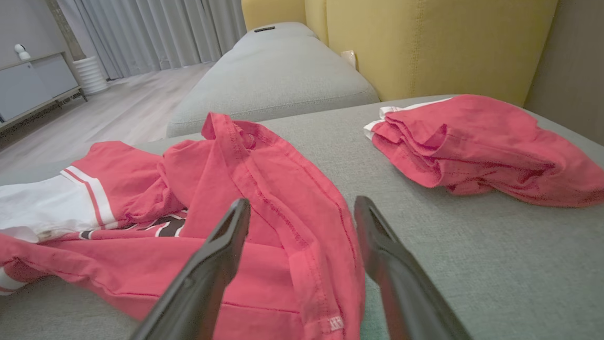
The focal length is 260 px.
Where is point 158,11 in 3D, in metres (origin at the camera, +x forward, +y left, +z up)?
(3.212, 1.773, 1.962)

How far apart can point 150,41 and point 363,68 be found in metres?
3.603

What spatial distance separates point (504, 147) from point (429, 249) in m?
0.094

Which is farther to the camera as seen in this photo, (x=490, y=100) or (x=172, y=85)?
(x=172, y=85)

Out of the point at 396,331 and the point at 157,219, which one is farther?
the point at 157,219

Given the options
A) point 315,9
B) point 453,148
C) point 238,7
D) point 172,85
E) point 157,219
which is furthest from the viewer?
point 238,7

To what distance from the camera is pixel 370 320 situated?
153 mm

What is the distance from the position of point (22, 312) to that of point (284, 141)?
0.283m

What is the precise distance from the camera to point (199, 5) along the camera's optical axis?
3212 mm

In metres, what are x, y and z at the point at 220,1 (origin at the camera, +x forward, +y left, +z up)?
(3.222, 0.994, 2.058)

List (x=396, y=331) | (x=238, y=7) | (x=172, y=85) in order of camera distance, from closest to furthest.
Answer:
1. (x=396, y=331)
2. (x=172, y=85)
3. (x=238, y=7)

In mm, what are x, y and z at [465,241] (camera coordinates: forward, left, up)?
(188, -121, -53)

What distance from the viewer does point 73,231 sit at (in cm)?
20.1

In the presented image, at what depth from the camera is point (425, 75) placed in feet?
1.832

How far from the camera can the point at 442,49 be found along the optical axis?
0.526m

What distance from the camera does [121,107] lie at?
7.221 ft

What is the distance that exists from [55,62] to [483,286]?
3.366 m

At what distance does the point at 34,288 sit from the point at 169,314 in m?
0.242

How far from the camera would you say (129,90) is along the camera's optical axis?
2.776 m

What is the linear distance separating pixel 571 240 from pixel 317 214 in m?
0.186

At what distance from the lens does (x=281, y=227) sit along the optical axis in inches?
7.57

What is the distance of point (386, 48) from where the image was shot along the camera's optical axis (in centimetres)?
63.4

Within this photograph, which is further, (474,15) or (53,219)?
(474,15)
